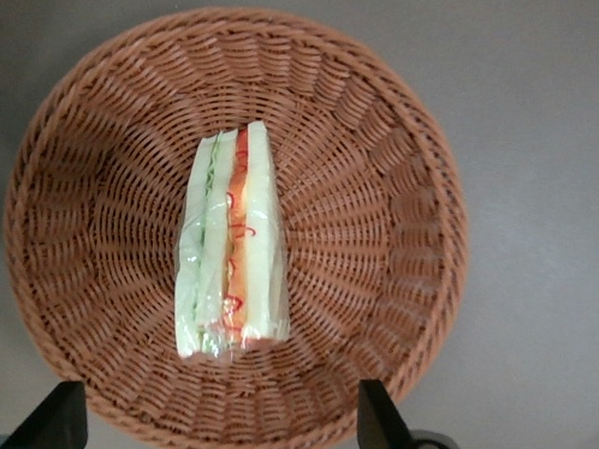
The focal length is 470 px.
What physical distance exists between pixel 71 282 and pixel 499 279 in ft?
1.018

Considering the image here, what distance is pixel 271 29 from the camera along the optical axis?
27.2cm

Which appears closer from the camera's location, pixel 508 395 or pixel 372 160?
pixel 372 160

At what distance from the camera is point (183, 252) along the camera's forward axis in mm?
250

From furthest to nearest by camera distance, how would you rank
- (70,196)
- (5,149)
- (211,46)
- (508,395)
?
(508,395) → (5,149) → (70,196) → (211,46)

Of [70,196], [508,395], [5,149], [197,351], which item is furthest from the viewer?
[508,395]

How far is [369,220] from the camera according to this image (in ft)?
1.076

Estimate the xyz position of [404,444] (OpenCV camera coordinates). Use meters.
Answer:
(0.025, 0.053, 0.111)

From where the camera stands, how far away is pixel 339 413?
0.312m

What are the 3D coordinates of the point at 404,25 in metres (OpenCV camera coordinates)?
(0.072, -0.136, 0.324)

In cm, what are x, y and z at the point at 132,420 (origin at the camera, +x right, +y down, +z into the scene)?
(-11.3, 13.3, 30.8)

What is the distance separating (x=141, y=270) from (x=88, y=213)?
56 millimetres

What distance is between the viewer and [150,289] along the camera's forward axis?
0.338 meters

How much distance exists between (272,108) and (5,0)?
0.205 m

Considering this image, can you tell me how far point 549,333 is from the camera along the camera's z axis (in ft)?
1.162

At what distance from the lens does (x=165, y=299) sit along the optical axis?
34.0cm

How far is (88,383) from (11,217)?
0.122m

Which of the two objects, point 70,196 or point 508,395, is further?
point 508,395

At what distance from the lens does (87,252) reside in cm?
33.3

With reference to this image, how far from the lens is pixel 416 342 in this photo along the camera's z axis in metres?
0.298

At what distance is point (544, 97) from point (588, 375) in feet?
0.692

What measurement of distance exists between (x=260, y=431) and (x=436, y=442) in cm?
23.7

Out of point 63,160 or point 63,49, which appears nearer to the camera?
point 63,160
